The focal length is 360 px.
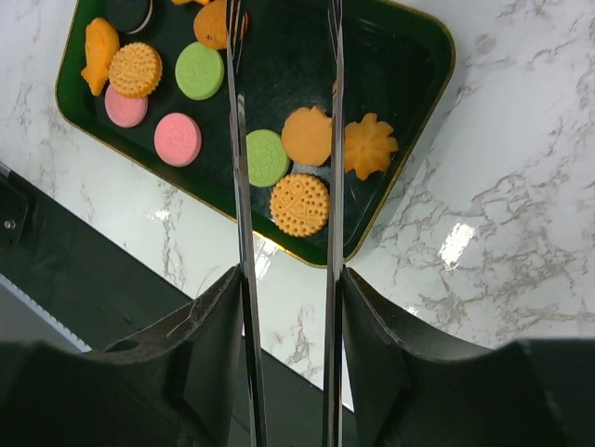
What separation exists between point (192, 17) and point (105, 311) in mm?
289

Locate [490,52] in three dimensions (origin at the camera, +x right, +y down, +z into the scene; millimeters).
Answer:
(127, -112, 235)

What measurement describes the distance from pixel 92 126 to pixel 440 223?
317 millimetres

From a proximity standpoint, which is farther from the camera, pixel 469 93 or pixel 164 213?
pixel 164 213

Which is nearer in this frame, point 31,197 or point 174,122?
point 174,122

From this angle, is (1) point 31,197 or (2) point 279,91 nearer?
(2) point 279,91

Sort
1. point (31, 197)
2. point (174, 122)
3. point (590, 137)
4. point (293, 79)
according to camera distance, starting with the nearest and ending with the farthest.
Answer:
point (590, 137) → point (293, 79) → point (174, 122) → point (31, 197)

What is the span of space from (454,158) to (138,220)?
28.0 cm

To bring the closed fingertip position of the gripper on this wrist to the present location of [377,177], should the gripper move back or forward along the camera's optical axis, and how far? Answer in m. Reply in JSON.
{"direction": "forward", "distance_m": 0.114}

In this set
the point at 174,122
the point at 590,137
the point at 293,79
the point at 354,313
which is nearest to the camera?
the point at 354,313

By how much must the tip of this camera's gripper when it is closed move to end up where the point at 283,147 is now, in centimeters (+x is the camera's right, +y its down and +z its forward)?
(-0.7, -7.7, 12.0)

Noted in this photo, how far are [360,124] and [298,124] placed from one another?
0.143ft

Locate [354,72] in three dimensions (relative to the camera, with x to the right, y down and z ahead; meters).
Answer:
(0.042, -0.109, 0.261)

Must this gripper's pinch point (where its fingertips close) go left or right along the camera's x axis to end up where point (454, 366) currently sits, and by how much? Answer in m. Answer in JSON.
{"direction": "right", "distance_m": 0.021}

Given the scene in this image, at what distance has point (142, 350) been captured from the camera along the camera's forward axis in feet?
0.221

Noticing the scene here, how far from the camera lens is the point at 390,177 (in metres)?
0.247

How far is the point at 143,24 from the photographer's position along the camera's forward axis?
12.06 inches

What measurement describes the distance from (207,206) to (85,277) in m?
0.165

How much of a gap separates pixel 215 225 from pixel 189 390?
0.256 meters

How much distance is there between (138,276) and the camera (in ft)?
1.154

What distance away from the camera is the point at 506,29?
230 mm

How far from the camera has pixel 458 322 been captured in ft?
0.848

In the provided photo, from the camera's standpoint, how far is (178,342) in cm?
7.4

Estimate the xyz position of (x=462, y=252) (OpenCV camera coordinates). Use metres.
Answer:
(0.117, 0.020, 0.253)

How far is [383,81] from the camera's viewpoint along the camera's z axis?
0.836 ft

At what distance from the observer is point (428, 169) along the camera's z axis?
0.255m

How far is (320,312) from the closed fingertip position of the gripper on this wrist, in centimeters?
15.5
